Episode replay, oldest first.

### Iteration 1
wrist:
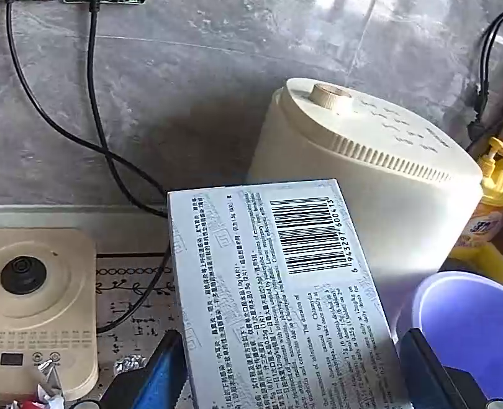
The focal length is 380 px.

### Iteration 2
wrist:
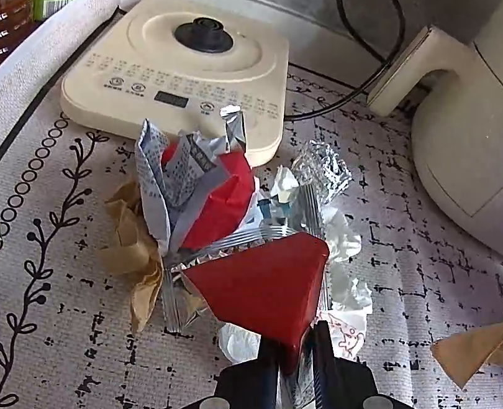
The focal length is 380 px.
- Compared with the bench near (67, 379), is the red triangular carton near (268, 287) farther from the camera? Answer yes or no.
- No
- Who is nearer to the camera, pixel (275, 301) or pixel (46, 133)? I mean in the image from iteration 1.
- Pixel (275, 301)
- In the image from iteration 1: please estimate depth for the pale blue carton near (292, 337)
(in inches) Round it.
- Approximately 4 inches
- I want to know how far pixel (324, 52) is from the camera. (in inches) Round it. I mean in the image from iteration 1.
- Approximately 17 inches
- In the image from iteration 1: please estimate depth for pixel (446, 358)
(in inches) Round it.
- Approximately 14 inches
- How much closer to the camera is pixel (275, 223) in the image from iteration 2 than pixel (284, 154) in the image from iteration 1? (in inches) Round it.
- 4 inches
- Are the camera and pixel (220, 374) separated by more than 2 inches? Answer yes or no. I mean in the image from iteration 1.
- Yes
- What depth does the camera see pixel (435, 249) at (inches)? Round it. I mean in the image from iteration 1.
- Approximately 12 inches
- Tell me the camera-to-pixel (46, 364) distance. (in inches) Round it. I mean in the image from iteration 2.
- Approximately 6 inches
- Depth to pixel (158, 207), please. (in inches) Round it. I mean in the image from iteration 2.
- Approximately 7 inches
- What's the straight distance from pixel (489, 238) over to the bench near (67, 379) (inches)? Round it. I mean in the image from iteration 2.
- Approximately 14 inches
